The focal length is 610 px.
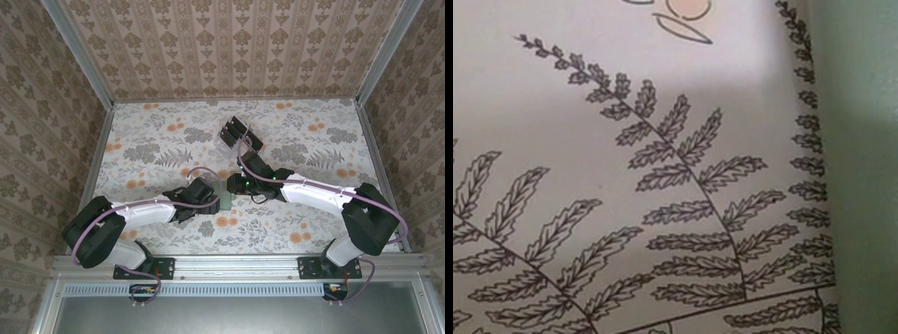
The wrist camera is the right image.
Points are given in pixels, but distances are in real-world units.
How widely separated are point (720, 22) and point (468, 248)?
0.180 feet

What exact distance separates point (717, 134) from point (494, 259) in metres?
0.04

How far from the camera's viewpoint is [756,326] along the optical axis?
0.10m

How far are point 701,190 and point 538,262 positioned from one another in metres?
0.03

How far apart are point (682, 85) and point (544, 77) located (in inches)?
0.89

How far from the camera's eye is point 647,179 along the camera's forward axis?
100 millimetres

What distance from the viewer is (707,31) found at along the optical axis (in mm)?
101

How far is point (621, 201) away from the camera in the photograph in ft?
0.33

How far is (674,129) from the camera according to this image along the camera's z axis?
0.330ft

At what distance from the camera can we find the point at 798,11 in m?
0.10

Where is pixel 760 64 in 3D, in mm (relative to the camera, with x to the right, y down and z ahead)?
(14, -17, 102)

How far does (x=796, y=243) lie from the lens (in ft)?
0.34

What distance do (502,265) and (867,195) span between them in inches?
2.25

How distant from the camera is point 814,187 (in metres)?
0.10

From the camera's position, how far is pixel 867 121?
0.298ft

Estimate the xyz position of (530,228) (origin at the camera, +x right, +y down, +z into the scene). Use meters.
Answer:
(-0.023, 0.010, 0.098)

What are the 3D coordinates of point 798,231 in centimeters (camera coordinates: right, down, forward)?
(2.0, 1.0, 10.5)
